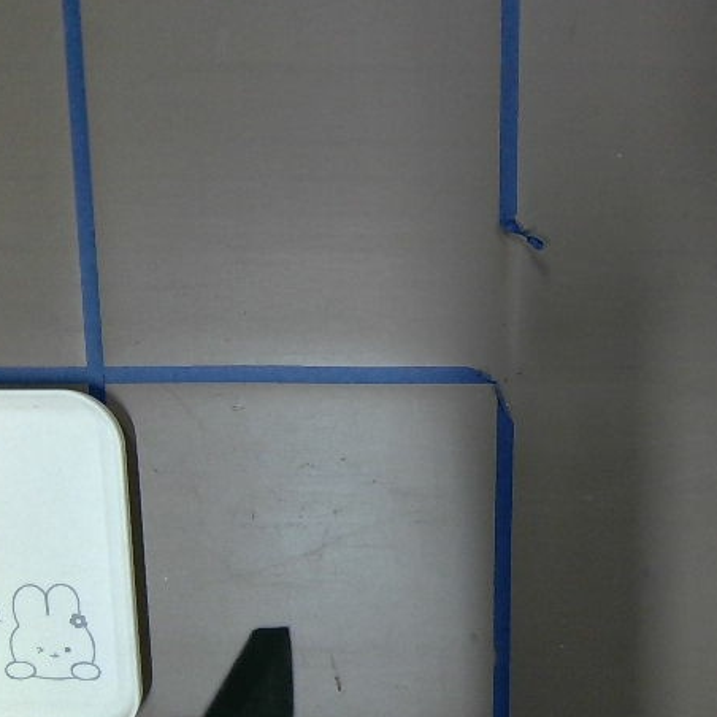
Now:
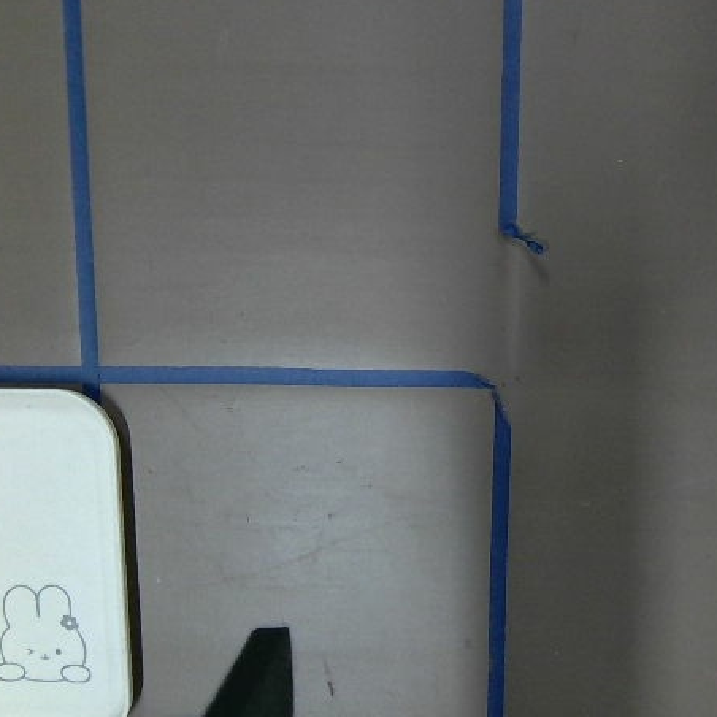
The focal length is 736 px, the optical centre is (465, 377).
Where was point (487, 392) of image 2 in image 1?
[490, 388]
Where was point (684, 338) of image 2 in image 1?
[685, 332]
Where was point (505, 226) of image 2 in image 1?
[505, 221]
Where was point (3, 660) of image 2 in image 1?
[13, 659]
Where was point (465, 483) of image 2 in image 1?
[469, 478]
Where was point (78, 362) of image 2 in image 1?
[83, 362]
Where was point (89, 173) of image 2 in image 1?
[91, 175]
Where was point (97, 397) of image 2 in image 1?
[102, 397]
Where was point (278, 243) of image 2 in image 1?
[280, 242]
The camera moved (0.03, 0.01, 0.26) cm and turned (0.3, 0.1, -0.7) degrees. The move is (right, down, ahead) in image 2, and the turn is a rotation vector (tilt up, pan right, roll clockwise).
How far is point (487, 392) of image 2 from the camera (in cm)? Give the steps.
Same point in image 1: (490, 388)
Lens distortion: small
Without the rotation = (490, 388) rotated by (-0.3, -0.1, 0.7) degrees = (489, 392)
Shift in x = 489 - 487 = 2 px, too small to triangulate
Depth by eye ≈ 42.8 cm
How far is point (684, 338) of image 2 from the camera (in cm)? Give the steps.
Same point in image 1: (685, 332)
Lens distortion: small
Without the rotation = (685, 332) rotated by (-0.3, -0.1, 0.7) degrees = (684, 339)
Shift in y = 339 - 338 = 1 px, too small to triangulate
Depth by eye ≈ 42.3 cm
